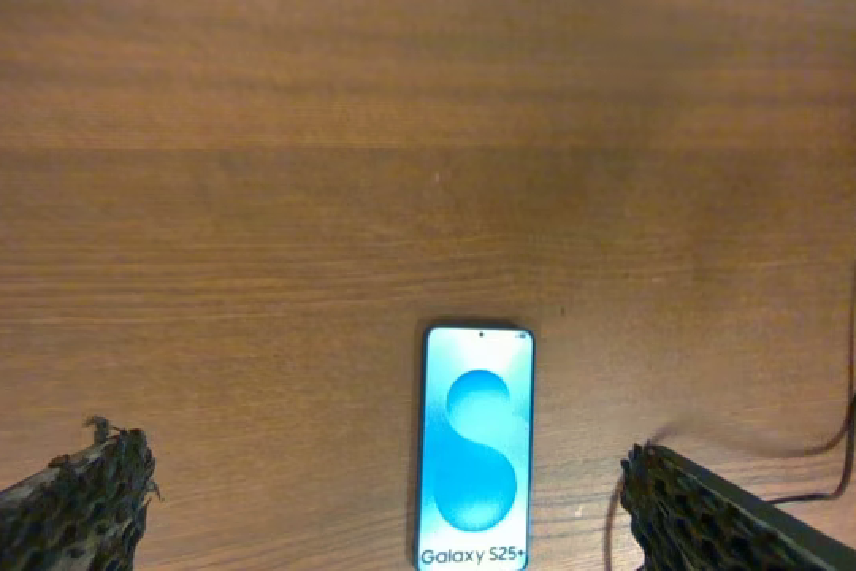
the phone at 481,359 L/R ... Right.
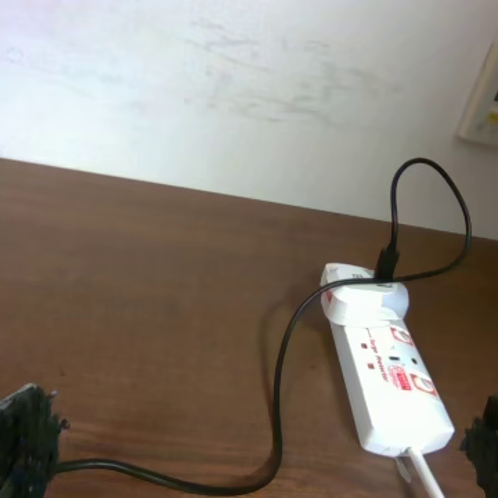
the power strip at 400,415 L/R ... Right.
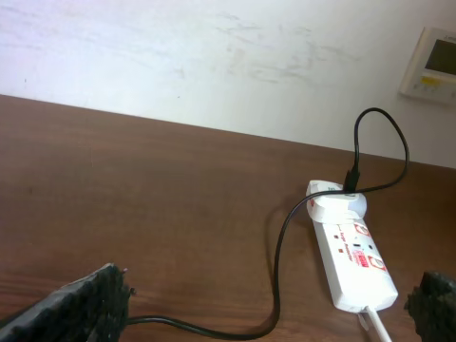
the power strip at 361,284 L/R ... Right.
